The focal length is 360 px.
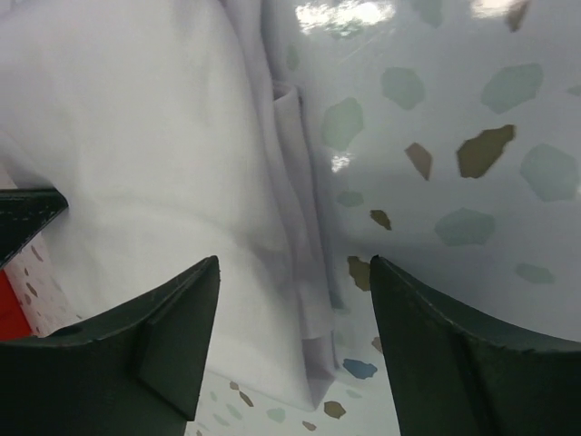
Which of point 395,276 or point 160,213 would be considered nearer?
point 395,276

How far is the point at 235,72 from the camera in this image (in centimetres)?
14.0

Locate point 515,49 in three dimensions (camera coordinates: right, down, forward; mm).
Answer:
(62, -49, 100)

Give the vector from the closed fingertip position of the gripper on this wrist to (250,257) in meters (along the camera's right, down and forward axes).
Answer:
(-0.021, -0.002, 0.020)

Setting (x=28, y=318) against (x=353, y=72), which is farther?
(x=28, y=318)

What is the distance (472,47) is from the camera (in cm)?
10.5

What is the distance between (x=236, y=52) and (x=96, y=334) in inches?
4.49

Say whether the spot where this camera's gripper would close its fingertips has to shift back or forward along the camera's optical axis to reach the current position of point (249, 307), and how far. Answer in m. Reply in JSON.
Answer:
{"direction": "forward", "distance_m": 0.030}

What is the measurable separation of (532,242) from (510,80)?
0.053 m

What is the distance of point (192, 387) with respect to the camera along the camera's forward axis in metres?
0.111

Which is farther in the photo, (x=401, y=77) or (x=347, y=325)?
(x=347, y=325)

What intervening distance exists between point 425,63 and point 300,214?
0.242ft

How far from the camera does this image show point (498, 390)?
0.057 m

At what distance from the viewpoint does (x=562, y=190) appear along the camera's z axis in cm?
10.7

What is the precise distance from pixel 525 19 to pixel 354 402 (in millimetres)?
184

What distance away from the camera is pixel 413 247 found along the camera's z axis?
0.140 meters

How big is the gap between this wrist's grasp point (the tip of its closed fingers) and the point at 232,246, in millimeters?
39

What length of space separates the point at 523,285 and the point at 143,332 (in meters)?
0.122

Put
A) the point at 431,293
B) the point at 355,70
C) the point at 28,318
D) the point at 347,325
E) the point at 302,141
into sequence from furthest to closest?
1. the point at 28,318
2. the point at 347,325
3. the point at 302,141
4. the point at 355,70
5. the point at 431,293

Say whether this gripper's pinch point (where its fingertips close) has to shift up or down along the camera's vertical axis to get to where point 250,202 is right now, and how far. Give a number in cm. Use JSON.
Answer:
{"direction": "up", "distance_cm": 2.7}

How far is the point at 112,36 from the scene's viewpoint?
170mm

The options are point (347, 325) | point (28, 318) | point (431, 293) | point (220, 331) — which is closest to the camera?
point (431, 293)

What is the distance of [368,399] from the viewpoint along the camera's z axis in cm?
18.7

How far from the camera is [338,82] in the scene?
5.10 inches

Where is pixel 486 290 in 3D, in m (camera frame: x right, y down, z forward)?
(0.070, 0.025, 0.131)

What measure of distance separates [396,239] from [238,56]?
3.74 inches

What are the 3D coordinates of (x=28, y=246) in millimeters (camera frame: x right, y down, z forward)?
(-269, 23, 352)
